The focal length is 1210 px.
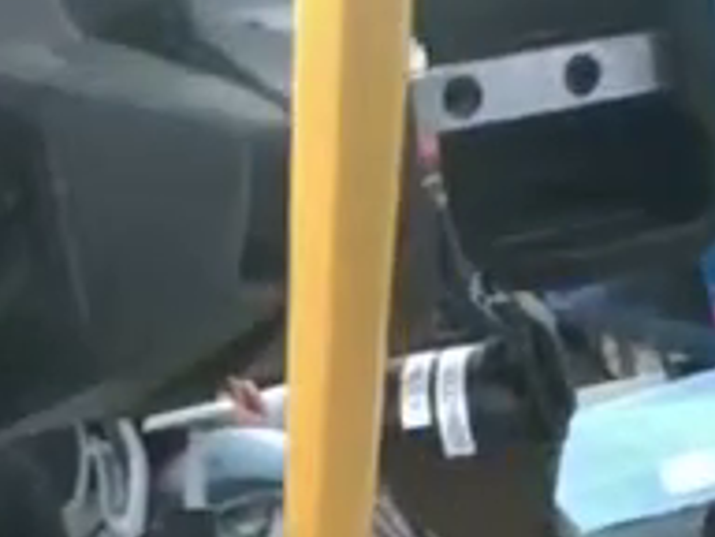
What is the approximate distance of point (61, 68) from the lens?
12.8 cm

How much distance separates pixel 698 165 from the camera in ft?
0.630

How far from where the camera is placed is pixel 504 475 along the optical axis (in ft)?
1.724

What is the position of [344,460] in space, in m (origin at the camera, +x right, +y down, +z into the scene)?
(-0.001, 0.015, 0.096)

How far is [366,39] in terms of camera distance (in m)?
0.083

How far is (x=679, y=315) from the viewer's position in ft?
3.590

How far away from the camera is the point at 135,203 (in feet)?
0.377

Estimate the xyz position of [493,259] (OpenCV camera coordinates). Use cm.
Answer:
(2.1, -0.1, 18.9)

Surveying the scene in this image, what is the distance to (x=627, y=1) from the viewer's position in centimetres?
18.7

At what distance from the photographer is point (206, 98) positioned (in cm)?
10.7

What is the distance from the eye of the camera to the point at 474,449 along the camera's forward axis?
0.519 metres
